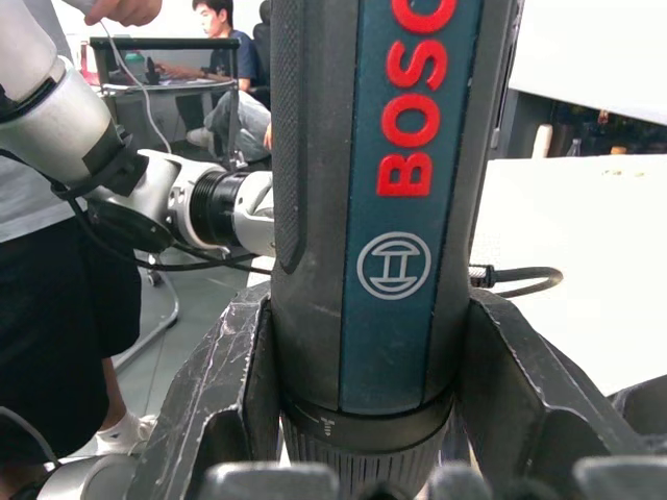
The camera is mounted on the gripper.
Camera-to-point at (20, 70) range? (Unit: cm)
Answer: Approximately 23.0 centimeters
What is the depth value of the point at (628, 279)? (Unit: cm)
Answer: Approximately 41.6 centimeters
Estimate the distance from the camera to the point at (378, 247). (Unit: cm)
Answer: Approximately 6.3 centimeters
If I'm looking through this camera, how far away is the point at (283, 101)? (Unit: cm)
Answer: Approximately 6.2 centimeters
I want the one farther from the camera, the point at (293, 232) or the point at (496, 234).
Answer: The point at (496, 234)
what is distance of the point at (325, 201) to the camera
(Unit: cm)
Answer: Approximately 6.1 centimeters
